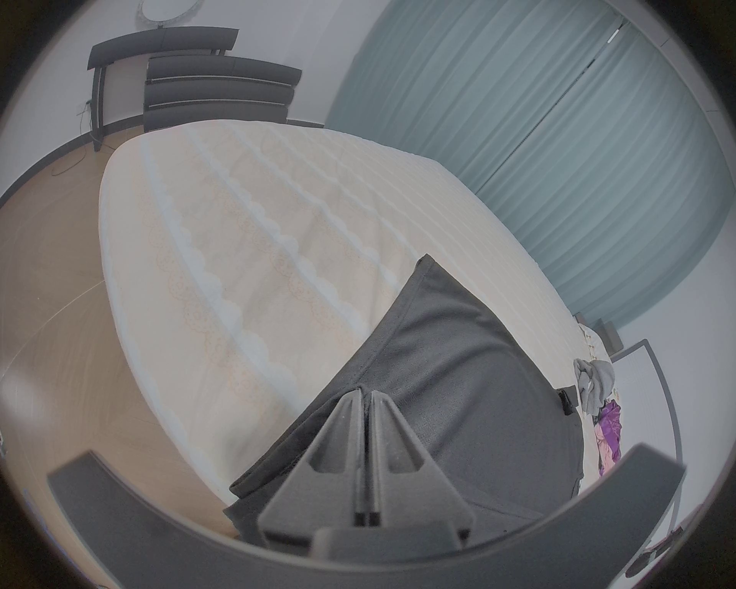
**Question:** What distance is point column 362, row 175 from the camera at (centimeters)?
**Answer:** Depth: 34.7 centimeters.

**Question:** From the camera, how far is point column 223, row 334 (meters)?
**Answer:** It's 0.114 meters away.

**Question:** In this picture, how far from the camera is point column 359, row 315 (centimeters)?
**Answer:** About 17.6 centimeters.

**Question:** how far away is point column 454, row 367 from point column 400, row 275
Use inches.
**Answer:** My estimate is 4.6 inches.

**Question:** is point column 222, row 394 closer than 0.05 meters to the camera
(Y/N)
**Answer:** N.

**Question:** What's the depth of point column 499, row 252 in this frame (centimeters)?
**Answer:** I'd say 53.3 centimeters.

